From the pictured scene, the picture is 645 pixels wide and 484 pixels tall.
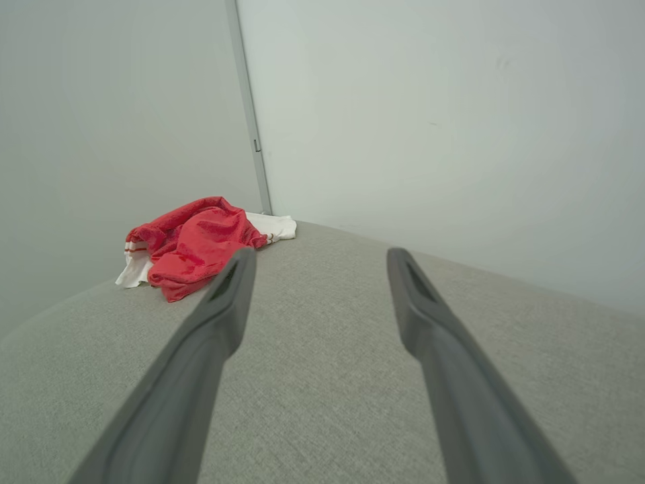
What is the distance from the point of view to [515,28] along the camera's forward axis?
46.1 centimetres

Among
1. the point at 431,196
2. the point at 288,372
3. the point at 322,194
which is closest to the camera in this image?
the point at 288,372

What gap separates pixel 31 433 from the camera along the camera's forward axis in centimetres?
26.3

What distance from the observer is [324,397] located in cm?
25.5

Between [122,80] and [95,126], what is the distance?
0.122 meters

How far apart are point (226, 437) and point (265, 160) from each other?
0.859m

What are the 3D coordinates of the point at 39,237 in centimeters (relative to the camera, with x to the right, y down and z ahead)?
(-59.8, -0.9, 66.5)

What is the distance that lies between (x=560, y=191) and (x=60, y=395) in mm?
669

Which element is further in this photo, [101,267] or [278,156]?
[278,156]

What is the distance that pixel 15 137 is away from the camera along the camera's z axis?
0.601 metres

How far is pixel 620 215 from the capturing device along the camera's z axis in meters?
0.446

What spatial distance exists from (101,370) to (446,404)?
35.6cm

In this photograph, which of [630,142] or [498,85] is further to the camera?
[498,85]

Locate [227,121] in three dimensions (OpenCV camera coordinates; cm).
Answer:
(-26.4, -33.6, 89.5)

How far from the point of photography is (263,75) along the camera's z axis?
87.1 centimetres

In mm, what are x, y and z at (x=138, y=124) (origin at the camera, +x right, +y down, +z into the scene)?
(-432, -277, 746)

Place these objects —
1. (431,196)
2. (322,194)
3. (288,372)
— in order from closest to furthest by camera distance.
(288,372), (431,196), (322,194)

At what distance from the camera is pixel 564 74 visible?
44.0 cm

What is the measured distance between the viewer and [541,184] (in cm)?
50.2

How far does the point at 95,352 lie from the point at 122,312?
0.225 ft

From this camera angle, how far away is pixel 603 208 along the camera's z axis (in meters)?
0.457

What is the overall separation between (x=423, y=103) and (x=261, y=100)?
0.503 m

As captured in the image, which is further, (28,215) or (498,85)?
(28,215)
